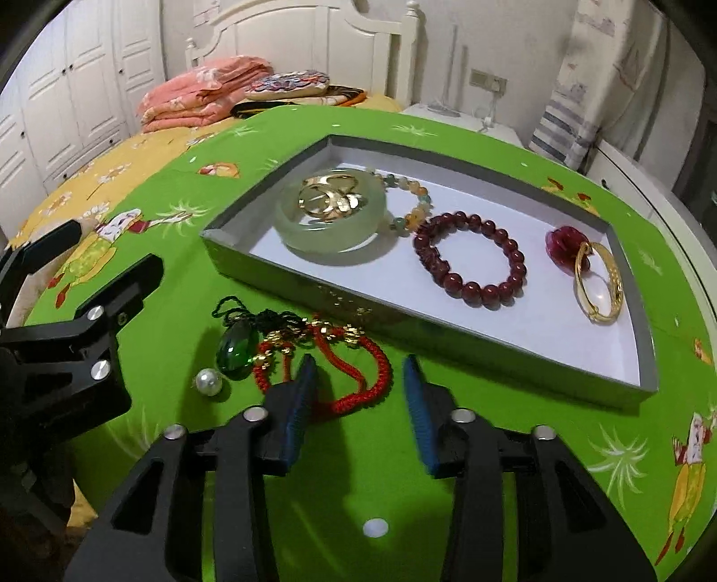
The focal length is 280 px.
Q: how much further back is point <139, 196> compared to point <268, 363>
Use centimeters. Roughly is fine. Number only.
A: 11
Q: how much further back is point <432, 99> compared to point <140, 234>
Use centimeters. Roughly is fine. Number only.
A: 87
Q: how much further back is point <253, 250> compared to point <455, 354>
Use centimeters. Roughly is fine. Number only.
A: 5
Q: Tell me how far into the scene point <389, 151> sits, measured from the camera. Use centimeters. Roughly is fine. Number only.
A: 23
